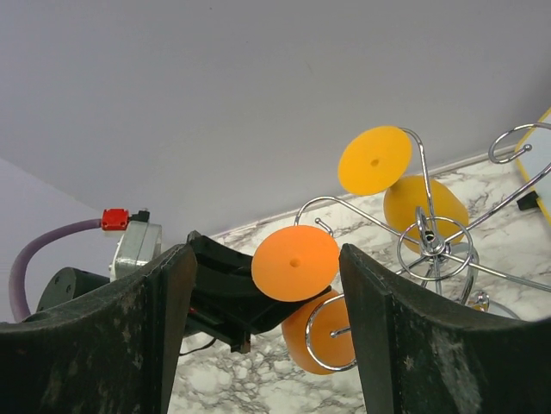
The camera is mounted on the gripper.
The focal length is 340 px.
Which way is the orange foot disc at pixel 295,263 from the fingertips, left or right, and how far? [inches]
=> 0.8 inches right.
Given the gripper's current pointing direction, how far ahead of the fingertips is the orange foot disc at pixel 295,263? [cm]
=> Something like 6.6 centimeters.
